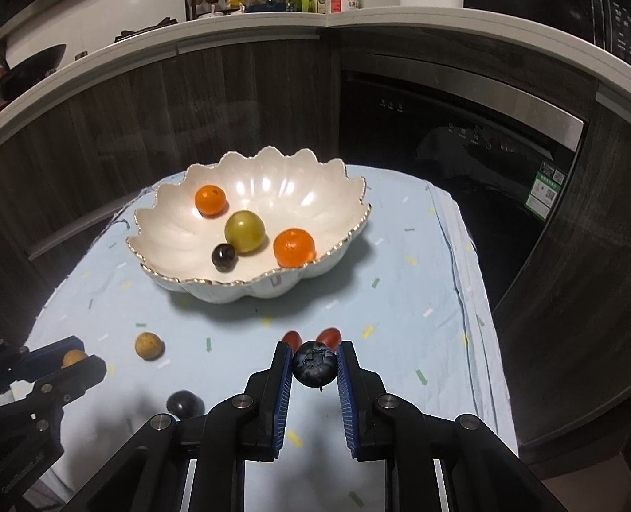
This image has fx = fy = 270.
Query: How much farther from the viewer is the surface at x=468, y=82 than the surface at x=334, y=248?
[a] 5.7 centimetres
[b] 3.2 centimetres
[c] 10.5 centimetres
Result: [c] 10.5 centimetres
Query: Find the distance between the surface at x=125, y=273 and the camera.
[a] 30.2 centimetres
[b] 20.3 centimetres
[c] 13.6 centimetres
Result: [a] 30.2 centimetres
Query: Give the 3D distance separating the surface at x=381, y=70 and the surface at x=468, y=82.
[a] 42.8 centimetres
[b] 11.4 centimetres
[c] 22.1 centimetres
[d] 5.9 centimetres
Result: [c] 22.1 centimetres
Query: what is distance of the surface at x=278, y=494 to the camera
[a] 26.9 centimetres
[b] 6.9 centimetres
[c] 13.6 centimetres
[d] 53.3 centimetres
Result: [c] 13.6 centimetres
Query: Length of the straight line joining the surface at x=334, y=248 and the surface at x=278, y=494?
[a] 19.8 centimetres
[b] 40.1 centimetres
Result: [a] 19.8 centimetres
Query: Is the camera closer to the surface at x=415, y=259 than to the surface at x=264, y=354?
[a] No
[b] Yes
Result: [a] No
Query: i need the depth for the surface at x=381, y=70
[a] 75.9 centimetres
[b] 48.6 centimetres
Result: [b] 48.6 centimetres
